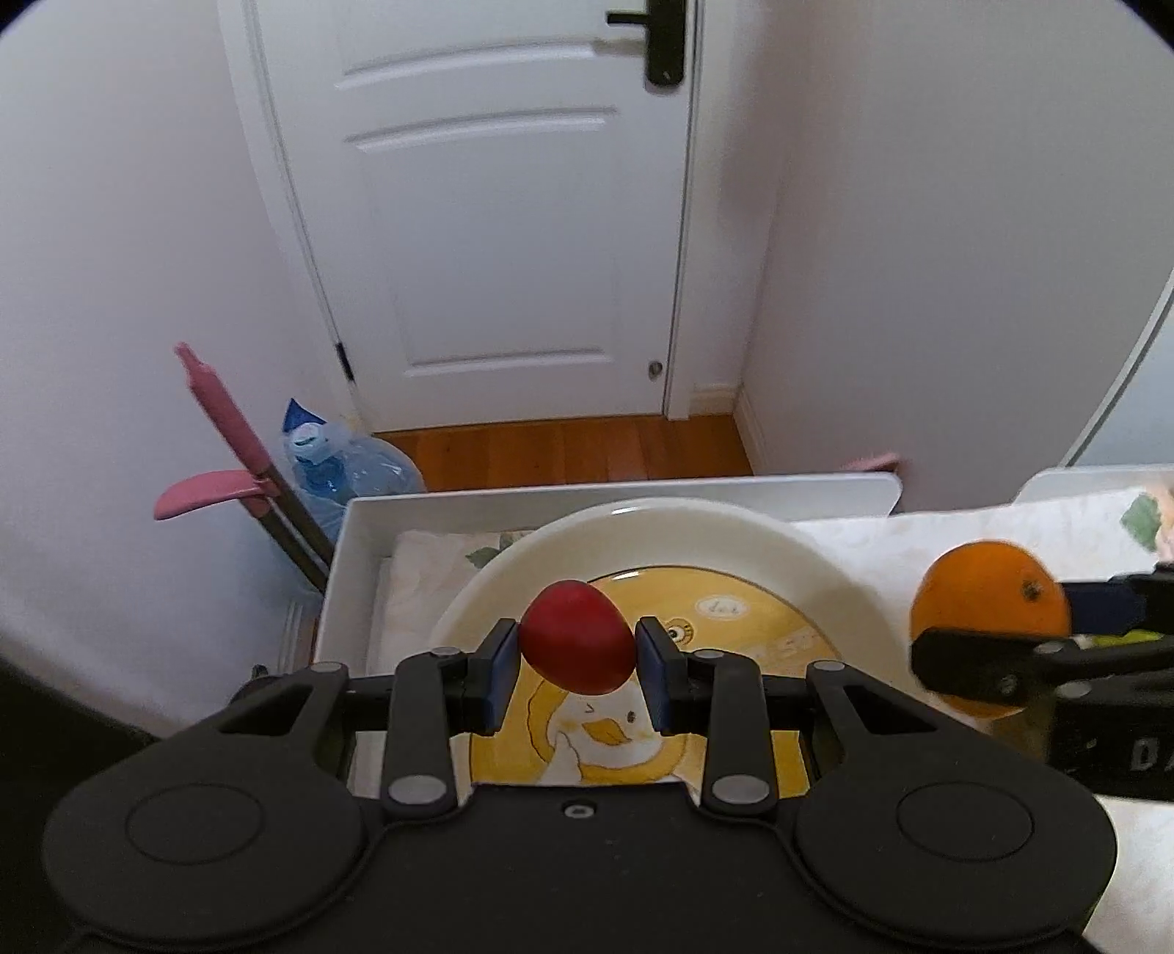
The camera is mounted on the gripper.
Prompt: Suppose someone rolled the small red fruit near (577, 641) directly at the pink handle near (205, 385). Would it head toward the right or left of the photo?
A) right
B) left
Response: B

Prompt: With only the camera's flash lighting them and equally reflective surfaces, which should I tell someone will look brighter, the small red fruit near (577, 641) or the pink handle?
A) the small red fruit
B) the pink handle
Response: A

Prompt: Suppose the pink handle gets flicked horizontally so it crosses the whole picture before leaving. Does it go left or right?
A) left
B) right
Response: B

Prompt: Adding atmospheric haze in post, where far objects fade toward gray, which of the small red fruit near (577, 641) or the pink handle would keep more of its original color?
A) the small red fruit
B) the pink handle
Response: A

